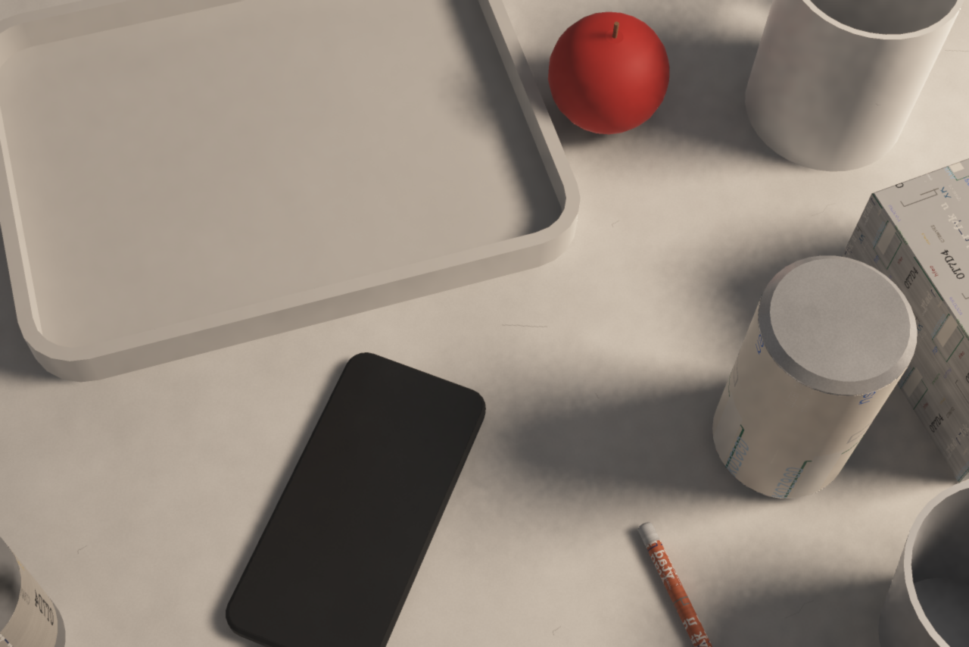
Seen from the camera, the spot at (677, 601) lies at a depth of 63.9 cm.
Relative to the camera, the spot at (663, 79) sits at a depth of 73.8 cm.
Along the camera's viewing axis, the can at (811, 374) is 56.8 cm out.
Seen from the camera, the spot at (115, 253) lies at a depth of 72.4 cm.
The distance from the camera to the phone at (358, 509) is 65.5 cm.
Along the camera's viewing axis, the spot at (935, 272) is 64.1 cm out.
